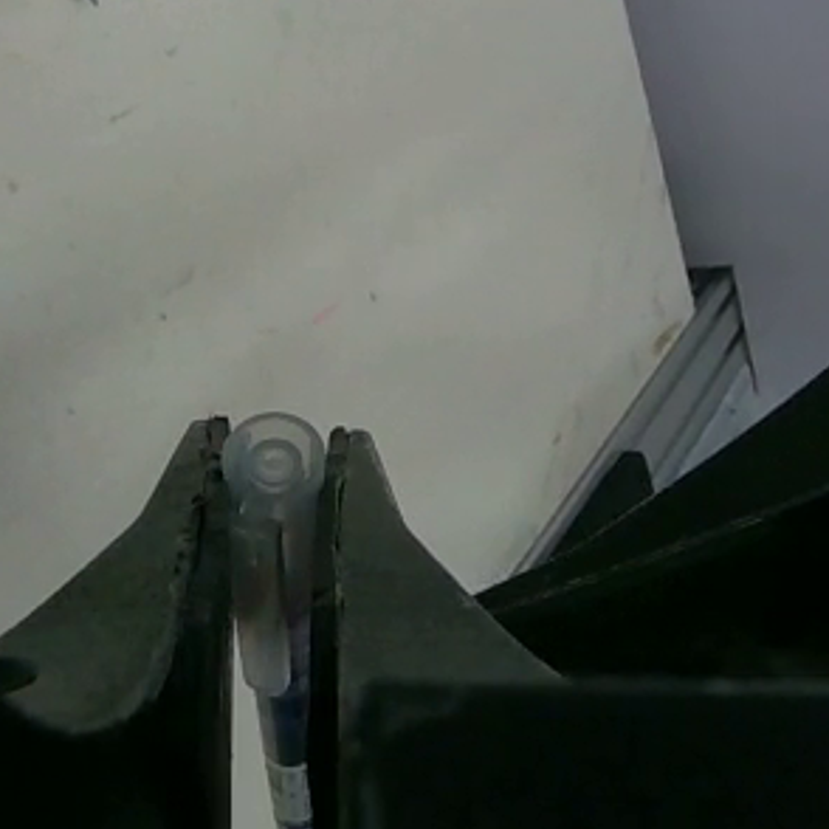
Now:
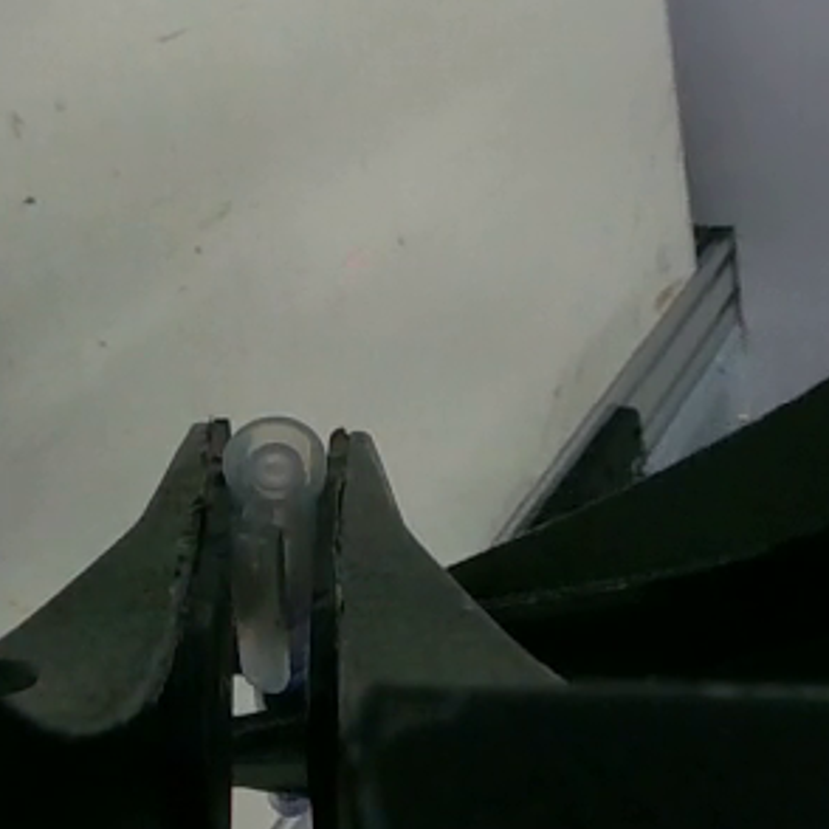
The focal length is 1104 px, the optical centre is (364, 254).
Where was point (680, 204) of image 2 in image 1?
[672, 246]
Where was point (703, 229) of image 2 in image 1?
[699, 271]
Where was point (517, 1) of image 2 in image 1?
[476, 59]
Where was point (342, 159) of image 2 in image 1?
[305, 221]
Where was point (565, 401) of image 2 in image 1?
[564, 448]
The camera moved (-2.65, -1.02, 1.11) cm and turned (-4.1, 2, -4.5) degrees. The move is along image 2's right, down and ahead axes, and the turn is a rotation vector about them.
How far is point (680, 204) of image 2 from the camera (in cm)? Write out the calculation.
Match in image 1: (672, 246)
Lens distortion: small
Without the rotation = (672, 246) rotated by (4.1, -2, 4.5) degrees = (634, 190)
Shift in x = 634 - 680 = -46 px
Pixels from centre = 634 - 364 = 270 px
Depth = (focal length · move right - pixels from centre · move ahead) / shift = (1104 · (-2.65) - 270 · 1.11) / (-46) = (-2925.6 - 299.7) / (-46) = -3225.3 / (-46) = 70.1 cm
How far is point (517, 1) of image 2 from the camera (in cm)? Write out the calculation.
Match in image 1: (476, 59)
Lens distortion: small
Without the rotation = (476, 59) rotated by (4.1, -2, 4.5) degrees = (457, -15)
Shift in x = 457 - 517 = -60 px
Pixels from centre = 457 - 364 = 93 px
Depth = (focal length · move right - pixels from centre · move ahead) / shift = (1104 · (-2.65) - 93 · 1.11) / (-60) = (-2925.6 - 103.23) / (-60) = -3028.83 / (-60) = 50.5 cm
